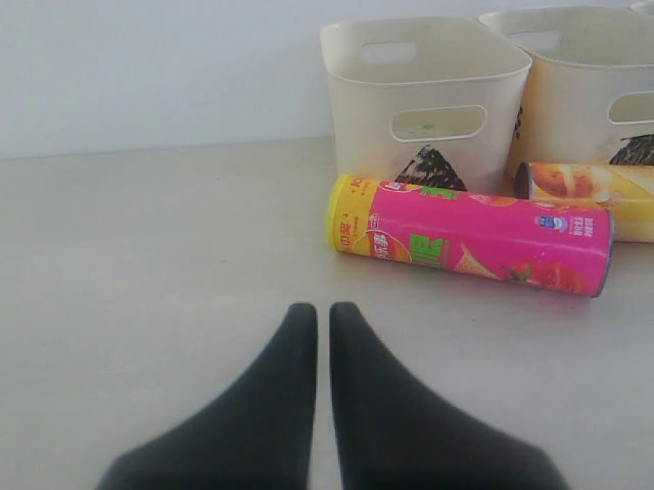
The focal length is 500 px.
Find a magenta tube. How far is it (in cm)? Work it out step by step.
Location: (470, 233)
Opposite edges: (327, 217), (609, 254)
Size in pixels = √((609 - 327)² + (254 - 217)²) = 284 px
Real size ≈ 20.9 cm
Depth = focal length × real size / size in pixels = 500 × 20.9 / 284 = 36.8 cm
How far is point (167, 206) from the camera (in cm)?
55.3
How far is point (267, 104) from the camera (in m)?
0.672
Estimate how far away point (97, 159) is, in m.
0.669
